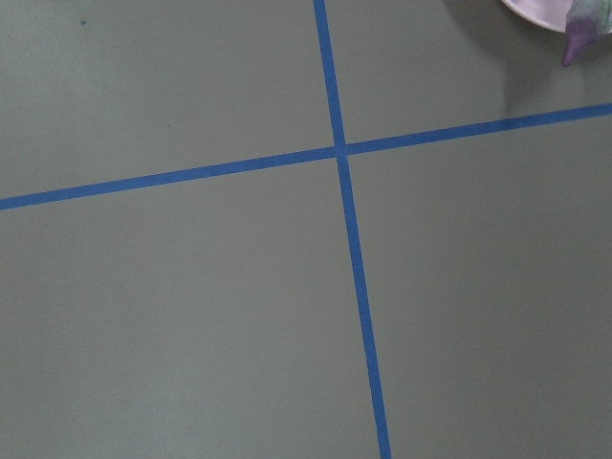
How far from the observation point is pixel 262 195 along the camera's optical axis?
16.44 inches

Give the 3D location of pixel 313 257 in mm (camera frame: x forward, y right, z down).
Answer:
(417, 7, 25)

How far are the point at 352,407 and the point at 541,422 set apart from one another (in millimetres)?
176

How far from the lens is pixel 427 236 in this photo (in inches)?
16.17

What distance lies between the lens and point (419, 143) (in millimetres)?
407

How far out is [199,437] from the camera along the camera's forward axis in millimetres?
431

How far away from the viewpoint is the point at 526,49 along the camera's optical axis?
1.306 feet

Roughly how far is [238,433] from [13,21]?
0.452 metres

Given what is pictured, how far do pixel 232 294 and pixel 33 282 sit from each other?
0.647ft

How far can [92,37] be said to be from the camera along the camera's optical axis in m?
0.420

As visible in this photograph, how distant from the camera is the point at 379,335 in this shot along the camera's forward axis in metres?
0.417

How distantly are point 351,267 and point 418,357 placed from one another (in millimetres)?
105

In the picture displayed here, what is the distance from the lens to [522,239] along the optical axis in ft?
1.332

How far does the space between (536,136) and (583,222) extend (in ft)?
0.293

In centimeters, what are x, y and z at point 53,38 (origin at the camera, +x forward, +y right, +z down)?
(42.2, -24.2, -18.4)

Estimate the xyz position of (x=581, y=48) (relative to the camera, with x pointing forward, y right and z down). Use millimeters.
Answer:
(345, 216, -143)

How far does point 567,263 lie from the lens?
1.327 feet

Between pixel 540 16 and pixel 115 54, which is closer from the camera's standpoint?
pixel 540 16

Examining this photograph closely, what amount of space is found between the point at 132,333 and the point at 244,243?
14.1cm
